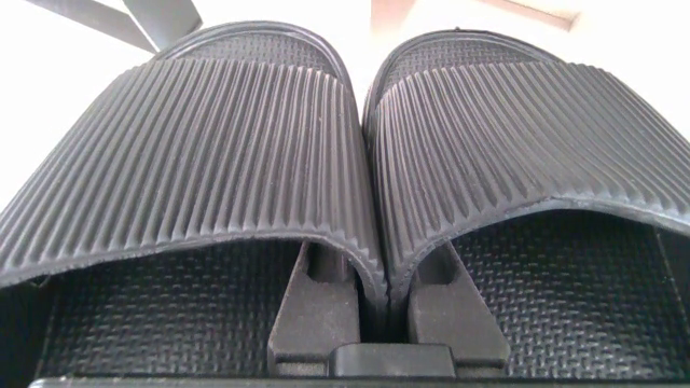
point (429, 18) distance to camera ... 360 mm
point (40, 139) range from camera ... 720 mm
depth reading for point (429, 21) ... 360 mm
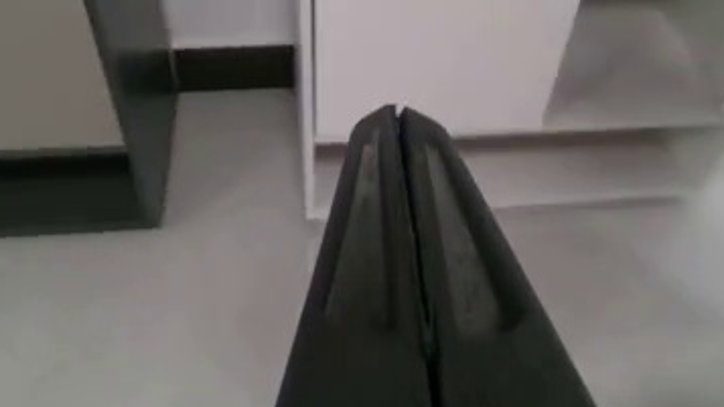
the floor at (1, 355) distance to camera ... 623 mm
point (337, 17) range from camera ... 533 mm
depth reading for point (262, 102) ... 848 mm
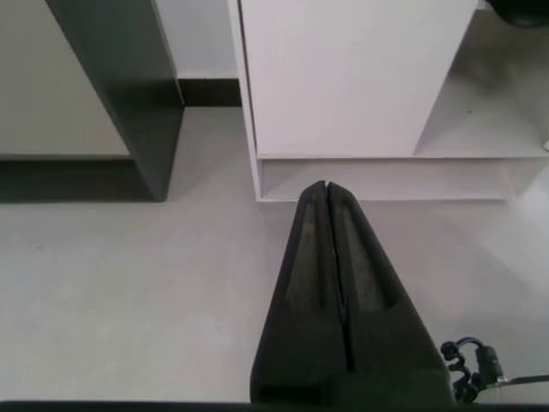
the floor at (102, 298) distance to camera ... 577 mm
point (233, 184) range from camera ... 674 mm
depth reading for point (193, 87) ... 745 mm
